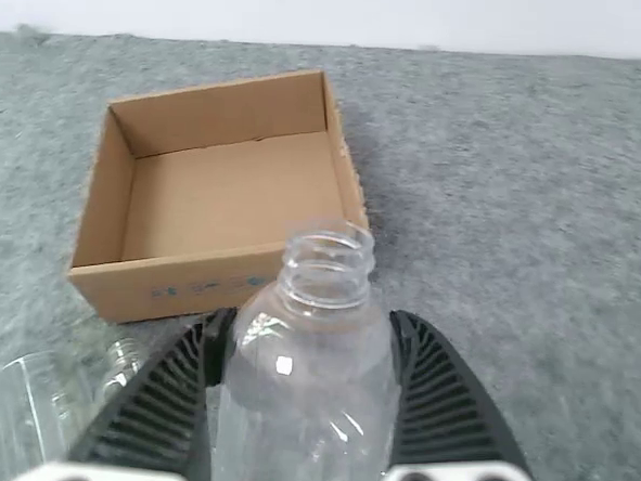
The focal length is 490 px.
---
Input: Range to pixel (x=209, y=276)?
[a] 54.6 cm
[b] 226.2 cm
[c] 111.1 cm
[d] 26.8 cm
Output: [d] 26.8 cm
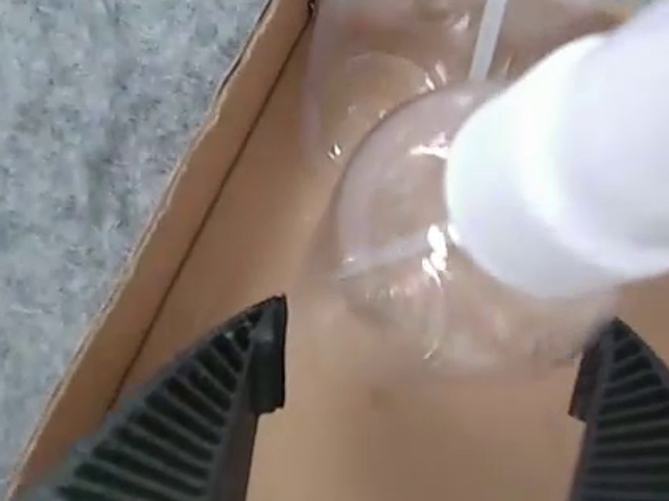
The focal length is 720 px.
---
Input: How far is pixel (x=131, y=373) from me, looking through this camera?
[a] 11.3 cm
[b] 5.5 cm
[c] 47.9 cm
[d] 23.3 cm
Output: [d] 23.3 cm
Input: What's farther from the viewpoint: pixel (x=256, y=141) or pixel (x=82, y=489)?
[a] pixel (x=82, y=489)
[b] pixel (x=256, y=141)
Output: [b] pixel (x=256, y=141)
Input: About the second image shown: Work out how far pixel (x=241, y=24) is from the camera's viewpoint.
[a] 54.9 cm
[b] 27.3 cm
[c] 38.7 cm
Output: [b] 27.3 cm
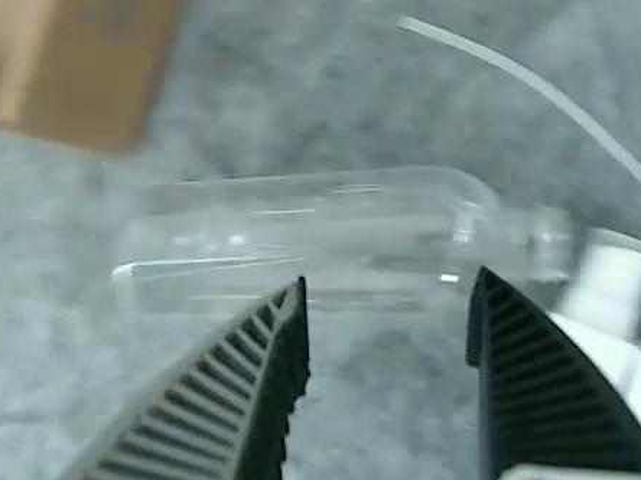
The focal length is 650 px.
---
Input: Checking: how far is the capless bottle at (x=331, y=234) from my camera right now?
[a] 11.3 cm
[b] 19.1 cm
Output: [b] 19.1 cm
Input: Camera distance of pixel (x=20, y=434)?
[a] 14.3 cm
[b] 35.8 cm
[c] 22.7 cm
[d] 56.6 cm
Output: [c] 22.7 cm
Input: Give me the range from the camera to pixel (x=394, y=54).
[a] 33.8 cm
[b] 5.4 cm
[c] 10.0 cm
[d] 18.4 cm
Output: [d] 18.4 cm
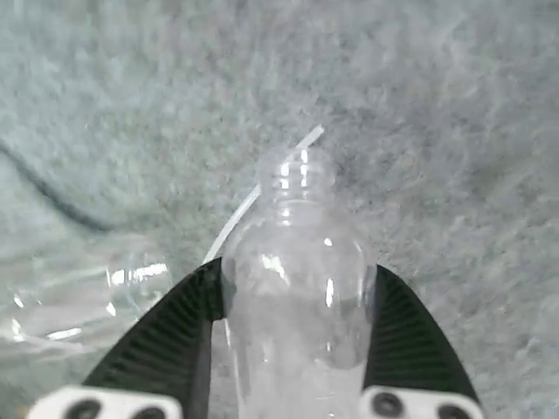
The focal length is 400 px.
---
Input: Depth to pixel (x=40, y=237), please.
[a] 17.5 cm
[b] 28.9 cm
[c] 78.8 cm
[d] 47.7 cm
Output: [a] 17.5 cm
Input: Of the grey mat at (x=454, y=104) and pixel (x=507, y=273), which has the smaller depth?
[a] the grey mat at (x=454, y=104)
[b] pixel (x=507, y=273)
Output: [a] the grey mat at (x=454, y=104)
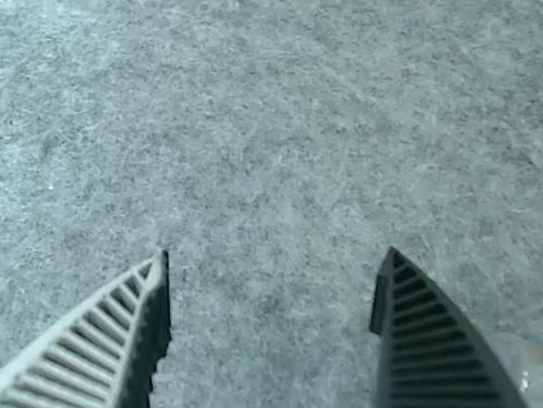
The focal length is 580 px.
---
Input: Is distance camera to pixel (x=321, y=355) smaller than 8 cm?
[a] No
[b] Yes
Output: [a] No
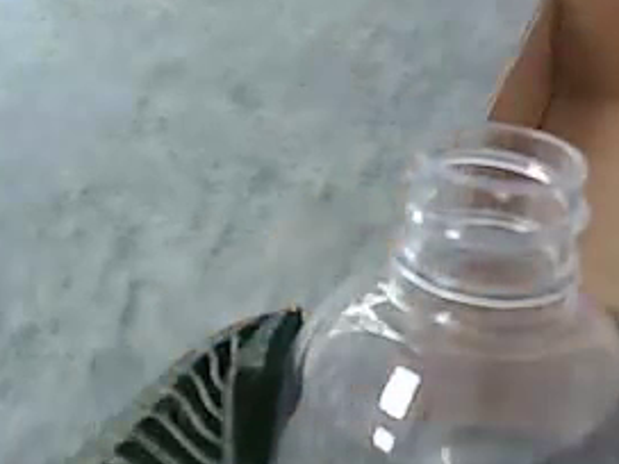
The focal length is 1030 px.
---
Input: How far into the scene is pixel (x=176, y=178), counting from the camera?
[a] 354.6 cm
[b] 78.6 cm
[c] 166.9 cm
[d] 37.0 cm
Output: [d] 37.0 cm
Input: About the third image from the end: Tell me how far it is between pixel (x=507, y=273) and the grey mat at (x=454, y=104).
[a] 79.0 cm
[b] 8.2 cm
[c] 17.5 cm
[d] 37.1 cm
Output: [b] 8.2 cm
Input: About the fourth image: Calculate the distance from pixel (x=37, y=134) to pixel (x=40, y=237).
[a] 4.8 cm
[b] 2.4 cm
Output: [a] 4.8 cm
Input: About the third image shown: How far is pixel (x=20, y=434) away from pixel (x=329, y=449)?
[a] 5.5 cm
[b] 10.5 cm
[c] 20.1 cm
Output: [b] 10.5 cm
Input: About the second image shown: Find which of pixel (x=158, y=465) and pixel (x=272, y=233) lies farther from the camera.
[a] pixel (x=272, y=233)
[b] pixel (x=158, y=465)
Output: [a] pixel (x=272, y=233)
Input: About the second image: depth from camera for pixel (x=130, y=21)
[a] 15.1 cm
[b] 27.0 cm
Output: [b] 27.0 cm
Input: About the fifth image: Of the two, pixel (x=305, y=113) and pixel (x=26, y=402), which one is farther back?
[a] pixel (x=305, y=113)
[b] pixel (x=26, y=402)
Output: [a] pixel (x=305, y=113)
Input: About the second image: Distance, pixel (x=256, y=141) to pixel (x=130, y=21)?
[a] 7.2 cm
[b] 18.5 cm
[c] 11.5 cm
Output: [a] 7.2 cm
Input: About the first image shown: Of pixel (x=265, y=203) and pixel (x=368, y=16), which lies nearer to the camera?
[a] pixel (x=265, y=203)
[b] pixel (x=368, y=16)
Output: [a] pixel (x=265, y=203)
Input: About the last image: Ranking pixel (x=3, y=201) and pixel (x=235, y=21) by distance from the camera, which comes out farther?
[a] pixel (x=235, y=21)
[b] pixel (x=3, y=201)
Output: [a] pixel (x=235, y=21)
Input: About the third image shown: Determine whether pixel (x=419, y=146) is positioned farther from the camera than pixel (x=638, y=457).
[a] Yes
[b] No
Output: [a] Yes
